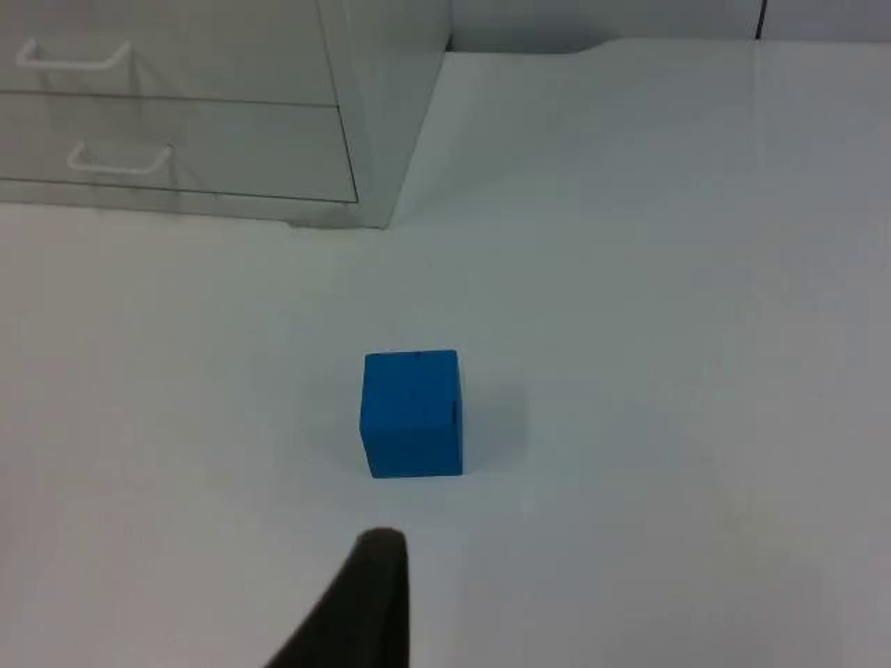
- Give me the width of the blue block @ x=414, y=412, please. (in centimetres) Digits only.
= 5.1
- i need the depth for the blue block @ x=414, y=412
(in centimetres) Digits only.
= 41.8
